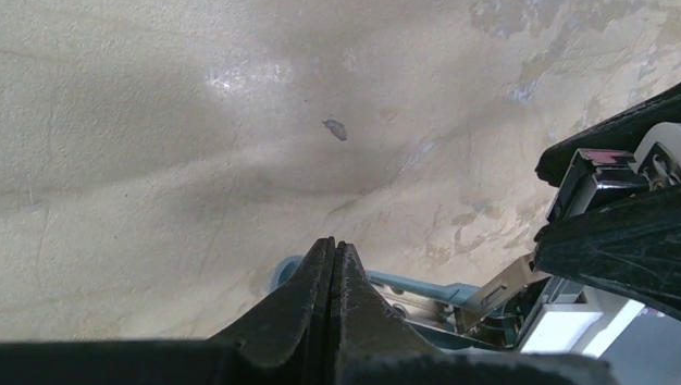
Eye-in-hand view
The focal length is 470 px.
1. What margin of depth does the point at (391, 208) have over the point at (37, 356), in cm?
20.1 cm.
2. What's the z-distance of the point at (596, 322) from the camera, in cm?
14.5 cm.
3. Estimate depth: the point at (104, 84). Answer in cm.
14.6 cm.
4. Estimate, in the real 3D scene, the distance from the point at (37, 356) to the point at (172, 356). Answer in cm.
1.0 cm.
